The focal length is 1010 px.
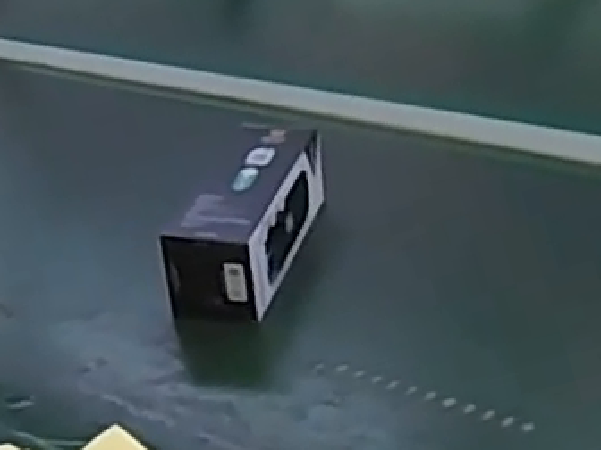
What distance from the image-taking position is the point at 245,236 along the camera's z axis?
0.753 metres

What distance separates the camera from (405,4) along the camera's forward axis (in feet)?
5.461

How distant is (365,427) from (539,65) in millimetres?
1060

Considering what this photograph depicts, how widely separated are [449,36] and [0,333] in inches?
41.50

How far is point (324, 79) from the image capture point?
1727 millimetres

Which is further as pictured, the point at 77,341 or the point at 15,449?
the point at 77,341

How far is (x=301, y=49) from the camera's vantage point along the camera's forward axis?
172.2 cm

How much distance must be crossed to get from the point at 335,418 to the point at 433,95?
1.082m

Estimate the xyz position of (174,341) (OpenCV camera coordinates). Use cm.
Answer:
(-9.8, 9.1, 78.7)

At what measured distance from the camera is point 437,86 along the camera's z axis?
5.544 ft

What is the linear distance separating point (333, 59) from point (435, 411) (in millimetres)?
1108

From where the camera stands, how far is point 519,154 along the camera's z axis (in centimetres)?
102.0

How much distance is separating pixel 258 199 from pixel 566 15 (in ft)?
3.056

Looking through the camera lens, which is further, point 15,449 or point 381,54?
point 381,54

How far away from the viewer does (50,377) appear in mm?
744

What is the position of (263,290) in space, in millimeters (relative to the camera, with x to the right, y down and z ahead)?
(-29, 51, 789)

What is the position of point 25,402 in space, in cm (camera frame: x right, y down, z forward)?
(-19.5, 12.6, 71.6)

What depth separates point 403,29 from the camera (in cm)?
167.8

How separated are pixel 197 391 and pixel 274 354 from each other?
84mm

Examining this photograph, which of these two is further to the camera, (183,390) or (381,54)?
(381,54)

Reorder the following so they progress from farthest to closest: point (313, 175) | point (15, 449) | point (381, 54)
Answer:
1. point (381, 54)
2. point (313, 175)
3. point (15, 449)

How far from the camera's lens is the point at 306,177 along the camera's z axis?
89.2 centimetres

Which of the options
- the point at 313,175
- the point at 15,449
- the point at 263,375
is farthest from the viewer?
the point at 313,175
